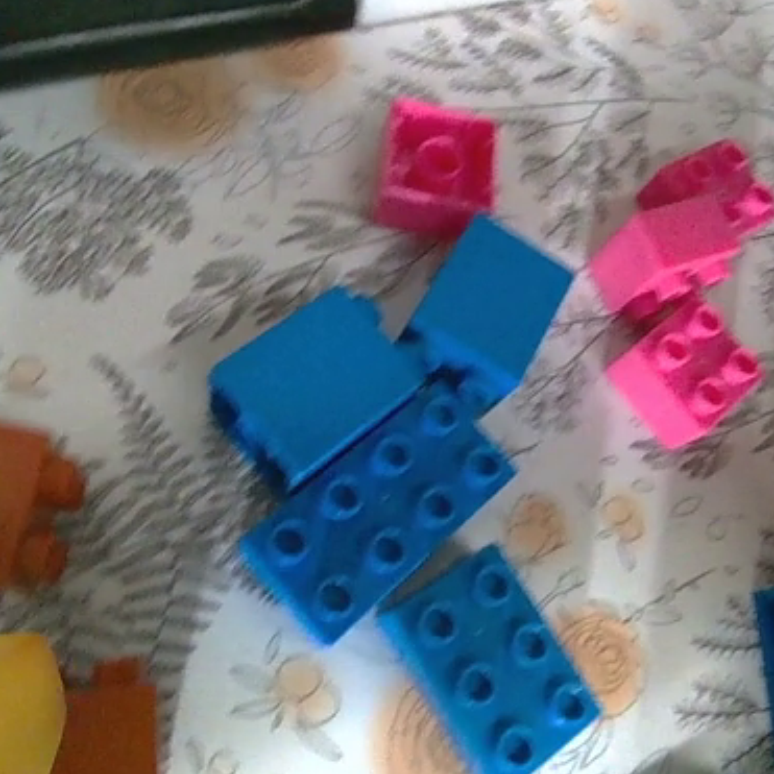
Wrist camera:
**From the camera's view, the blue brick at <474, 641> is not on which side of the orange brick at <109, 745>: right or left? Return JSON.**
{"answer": "left"}

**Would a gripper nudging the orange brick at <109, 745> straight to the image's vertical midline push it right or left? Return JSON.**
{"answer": "right"}

